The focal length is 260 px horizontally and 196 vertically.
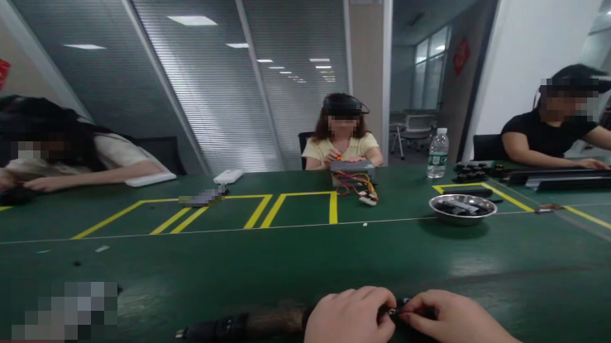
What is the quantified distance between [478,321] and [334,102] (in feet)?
4.107

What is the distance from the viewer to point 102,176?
1.309 meters

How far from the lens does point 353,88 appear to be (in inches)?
104.87

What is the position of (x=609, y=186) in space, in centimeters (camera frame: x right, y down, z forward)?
(95.0, 4.0, 62.1)

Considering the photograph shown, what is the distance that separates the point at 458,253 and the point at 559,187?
1.894 feet

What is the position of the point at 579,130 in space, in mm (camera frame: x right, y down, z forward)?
(1312, -289, 1065)

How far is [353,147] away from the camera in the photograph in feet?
4.530

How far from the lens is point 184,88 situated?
10.277 ft

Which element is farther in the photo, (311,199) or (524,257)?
(311,199)

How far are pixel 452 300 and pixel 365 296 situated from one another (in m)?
0.107

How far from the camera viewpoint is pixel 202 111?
3282 mm

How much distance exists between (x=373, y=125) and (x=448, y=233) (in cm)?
228.4

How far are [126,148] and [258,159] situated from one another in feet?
6.705

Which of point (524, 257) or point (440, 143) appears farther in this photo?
point (440, 143)

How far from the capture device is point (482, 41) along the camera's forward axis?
2.367 meters

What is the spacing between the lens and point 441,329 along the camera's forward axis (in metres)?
0.220

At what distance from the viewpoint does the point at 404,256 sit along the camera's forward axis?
1.463 feet

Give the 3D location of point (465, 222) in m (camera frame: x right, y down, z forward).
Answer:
(0.392, 0.160, 0.545)

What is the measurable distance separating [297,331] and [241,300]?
14.5 centimetres

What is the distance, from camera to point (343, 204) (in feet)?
2.455
